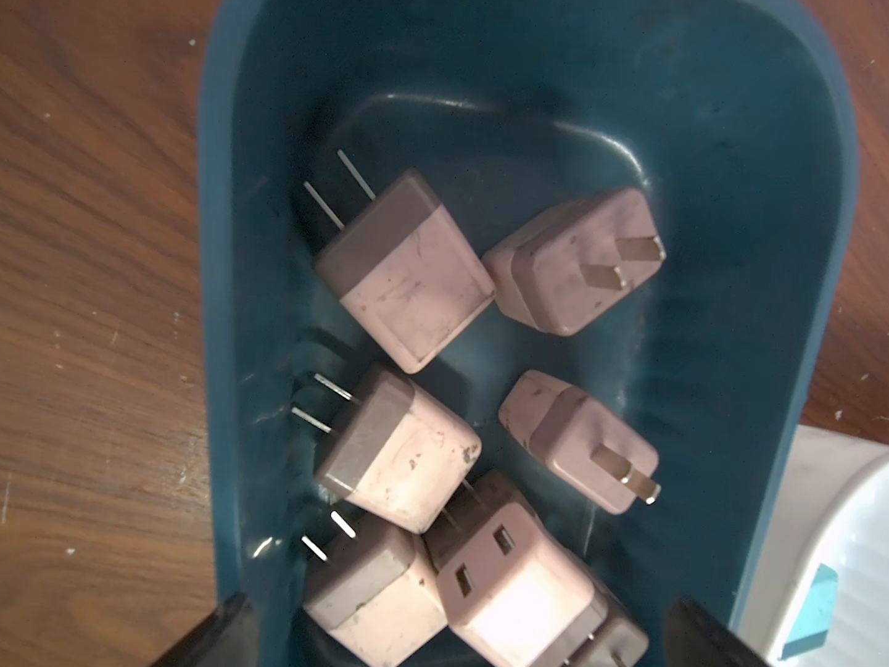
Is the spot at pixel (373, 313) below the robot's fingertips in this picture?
No.

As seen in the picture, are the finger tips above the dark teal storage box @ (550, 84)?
No.

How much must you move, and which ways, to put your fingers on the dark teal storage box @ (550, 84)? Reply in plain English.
In the end effector's own frame, reaching the dark teal storage box takes a move of 1.2 inches to the right, 3.9 inches up and 3.7 inches forward.

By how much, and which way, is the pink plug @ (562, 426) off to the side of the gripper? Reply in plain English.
The side offset from the fingertips to the pink plug @ (562, 426) works out to 1.4 inches to the right.

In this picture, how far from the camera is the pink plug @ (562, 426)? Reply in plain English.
The scene depth at the pink plug @ (562, 426) is 5.2 inches.

